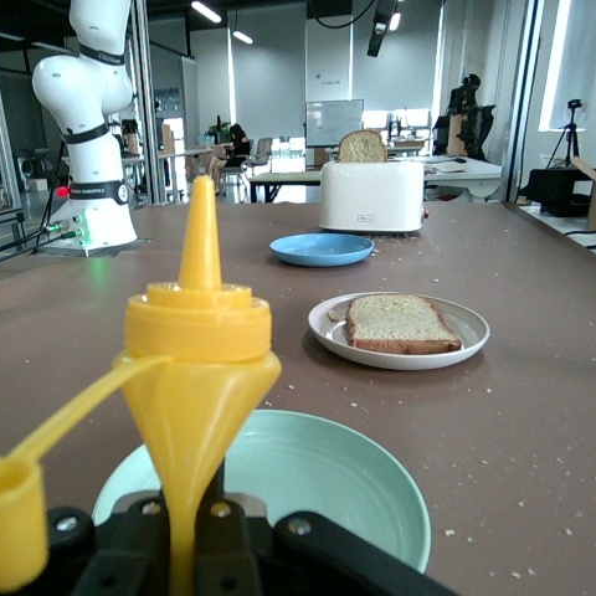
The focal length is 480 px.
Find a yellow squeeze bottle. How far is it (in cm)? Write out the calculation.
Position in the image: (193, 404)
Edges: (126, 402), (280, 365)
Size in pixels = √((280 - 126)² + (402 - 365)²) = 158 px
True size ≈ 4.0 cm
Depth = focal length × true size / size in pixels = 480 × 4.0 / 158 = 12.2 cm
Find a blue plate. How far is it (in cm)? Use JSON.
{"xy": [292, 253], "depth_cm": 86.6}
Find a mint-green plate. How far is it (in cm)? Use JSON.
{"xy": [302, 462], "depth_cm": 35.2}
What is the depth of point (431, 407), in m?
0.43
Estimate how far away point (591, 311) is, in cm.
62.5
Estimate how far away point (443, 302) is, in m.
0.60
